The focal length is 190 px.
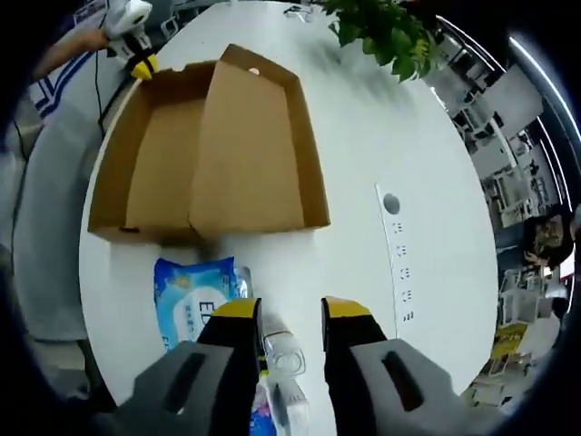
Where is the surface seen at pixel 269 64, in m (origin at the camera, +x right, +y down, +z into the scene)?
(-0.041, -0.278, 0.273)

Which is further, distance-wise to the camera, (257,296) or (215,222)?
(257,296)

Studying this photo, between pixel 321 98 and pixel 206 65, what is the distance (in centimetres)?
25.6

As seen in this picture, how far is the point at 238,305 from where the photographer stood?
0.093m

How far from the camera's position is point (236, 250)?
247 millimetres

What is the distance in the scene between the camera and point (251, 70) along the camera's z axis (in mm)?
275

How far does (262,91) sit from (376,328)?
35.7 cm

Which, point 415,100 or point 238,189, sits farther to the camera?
point 415,100

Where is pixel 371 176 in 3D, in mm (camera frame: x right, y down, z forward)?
(150, -71, 330)

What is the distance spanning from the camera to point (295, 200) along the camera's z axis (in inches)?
10.47

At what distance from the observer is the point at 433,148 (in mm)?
424

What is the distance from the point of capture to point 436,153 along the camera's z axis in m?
0.419

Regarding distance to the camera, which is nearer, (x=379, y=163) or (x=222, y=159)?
(x=222, y=159)

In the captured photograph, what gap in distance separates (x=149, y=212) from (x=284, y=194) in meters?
0.208

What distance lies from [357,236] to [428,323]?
0.256m

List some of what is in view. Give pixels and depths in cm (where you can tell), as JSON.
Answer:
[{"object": "clear bottle", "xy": [280, 359]}, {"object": "soft pack", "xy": [196, 300], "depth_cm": 18.4}]

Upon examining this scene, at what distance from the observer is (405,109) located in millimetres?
450

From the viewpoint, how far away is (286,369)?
20.7 centimetres
